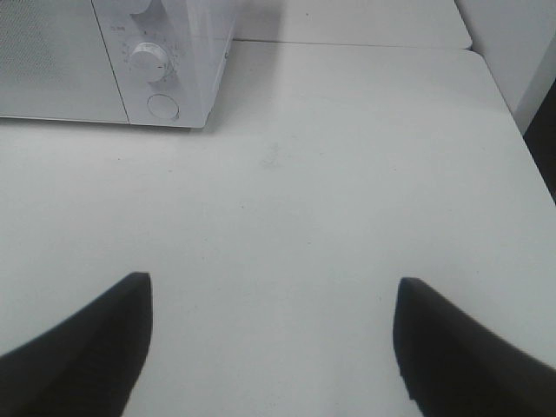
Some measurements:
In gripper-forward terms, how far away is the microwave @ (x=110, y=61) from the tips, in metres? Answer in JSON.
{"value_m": 0.385}
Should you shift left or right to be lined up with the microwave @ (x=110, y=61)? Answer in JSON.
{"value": "left"}
